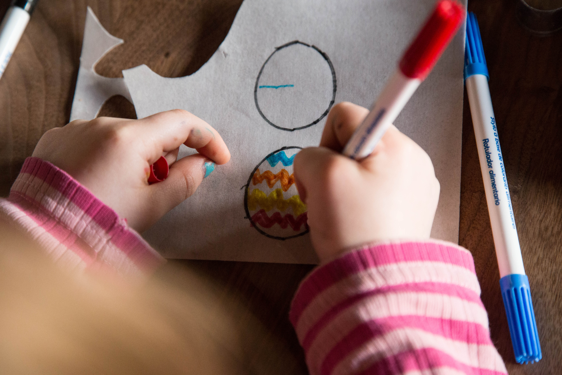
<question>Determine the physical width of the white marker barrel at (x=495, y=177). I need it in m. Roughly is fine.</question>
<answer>0.01 metres</answer>
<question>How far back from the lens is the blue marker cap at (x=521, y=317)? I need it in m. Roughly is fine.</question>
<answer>0.17 metres</answer>
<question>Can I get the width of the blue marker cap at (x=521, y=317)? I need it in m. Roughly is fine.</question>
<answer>0.01 metres</answer>
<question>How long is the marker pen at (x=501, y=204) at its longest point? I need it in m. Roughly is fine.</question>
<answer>0.14 metres</answer>
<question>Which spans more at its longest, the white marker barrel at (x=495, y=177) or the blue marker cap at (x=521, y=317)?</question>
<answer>The white marker barrel</answer>
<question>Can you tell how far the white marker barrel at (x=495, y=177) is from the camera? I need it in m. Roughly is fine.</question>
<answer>0.18 metres</answer>
